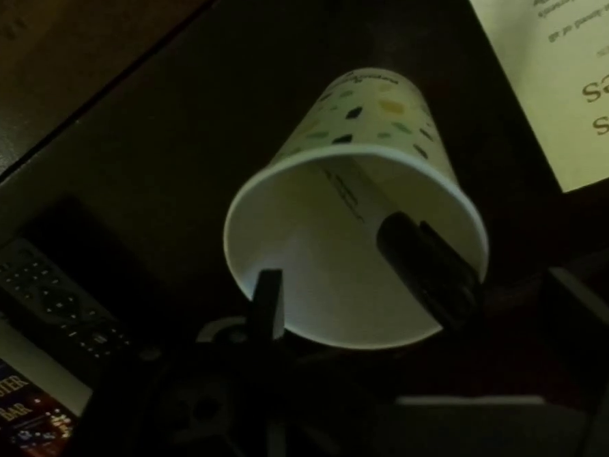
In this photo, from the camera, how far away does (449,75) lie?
236 mm

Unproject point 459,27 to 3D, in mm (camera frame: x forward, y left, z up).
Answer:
(223, -70, 90)

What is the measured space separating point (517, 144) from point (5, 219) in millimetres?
326

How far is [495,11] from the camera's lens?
7.67 inches

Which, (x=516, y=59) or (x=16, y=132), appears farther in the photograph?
(x=16, y=132)

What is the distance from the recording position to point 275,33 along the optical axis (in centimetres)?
23.9

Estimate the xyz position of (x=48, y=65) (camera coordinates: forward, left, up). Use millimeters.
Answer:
(273, 137, 87)

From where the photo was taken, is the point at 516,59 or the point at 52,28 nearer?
the point at 516,59

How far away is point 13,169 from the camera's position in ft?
1.056

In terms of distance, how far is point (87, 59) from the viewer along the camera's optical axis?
267 mm

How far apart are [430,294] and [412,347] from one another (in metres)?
0.195

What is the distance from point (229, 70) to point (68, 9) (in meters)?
0.084

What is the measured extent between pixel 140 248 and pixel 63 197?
5.7cm

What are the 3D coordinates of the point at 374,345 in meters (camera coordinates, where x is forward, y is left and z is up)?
(0.193, -0.027, -0.045)

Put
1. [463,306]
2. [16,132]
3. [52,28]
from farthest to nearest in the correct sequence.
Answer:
[16,132]
[52,28]
[463,306]

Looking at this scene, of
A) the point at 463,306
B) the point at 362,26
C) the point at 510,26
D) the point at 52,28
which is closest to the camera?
the point at 463,306

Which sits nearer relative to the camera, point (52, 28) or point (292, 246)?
point (292, 246)

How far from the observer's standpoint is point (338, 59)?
241 mm

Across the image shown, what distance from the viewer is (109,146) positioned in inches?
11.63

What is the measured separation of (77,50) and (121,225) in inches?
4.38

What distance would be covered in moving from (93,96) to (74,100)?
0.039ft

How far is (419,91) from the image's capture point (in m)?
0.237

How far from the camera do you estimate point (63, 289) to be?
0.332 m
